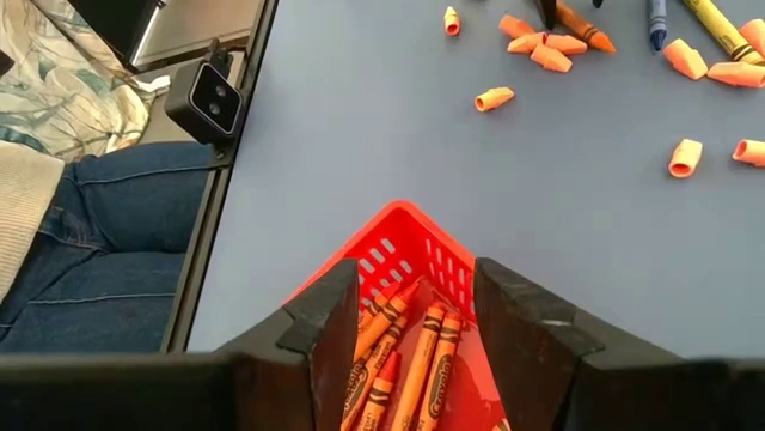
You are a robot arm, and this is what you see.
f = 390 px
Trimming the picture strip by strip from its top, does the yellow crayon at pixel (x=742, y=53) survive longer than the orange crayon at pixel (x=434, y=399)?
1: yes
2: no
2: no
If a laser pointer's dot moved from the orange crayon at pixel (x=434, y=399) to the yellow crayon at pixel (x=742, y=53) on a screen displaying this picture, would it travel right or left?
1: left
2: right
2: right
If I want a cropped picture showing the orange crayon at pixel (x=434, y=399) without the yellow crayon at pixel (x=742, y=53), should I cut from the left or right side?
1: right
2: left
1: right
